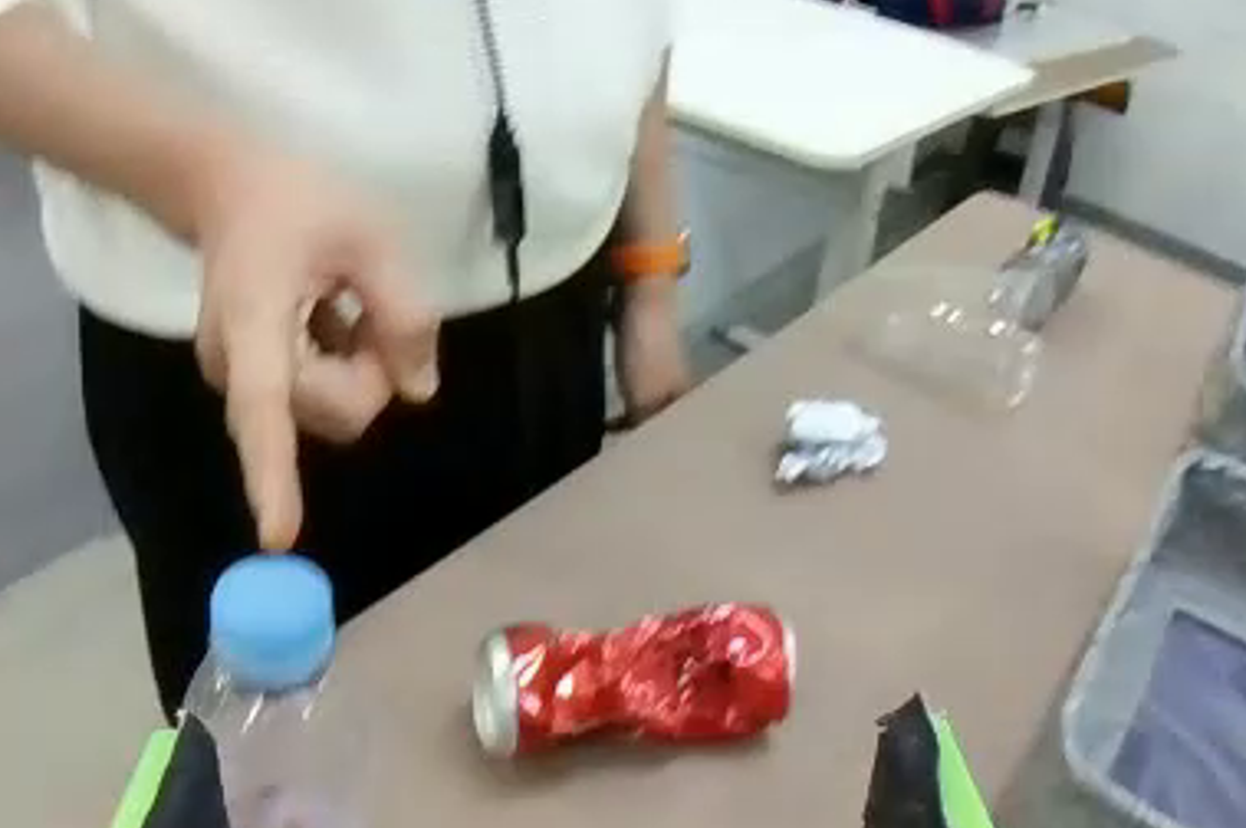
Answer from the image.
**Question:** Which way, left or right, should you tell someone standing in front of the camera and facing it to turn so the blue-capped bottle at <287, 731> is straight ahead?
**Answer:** right

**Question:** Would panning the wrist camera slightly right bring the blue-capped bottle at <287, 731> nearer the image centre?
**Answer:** no

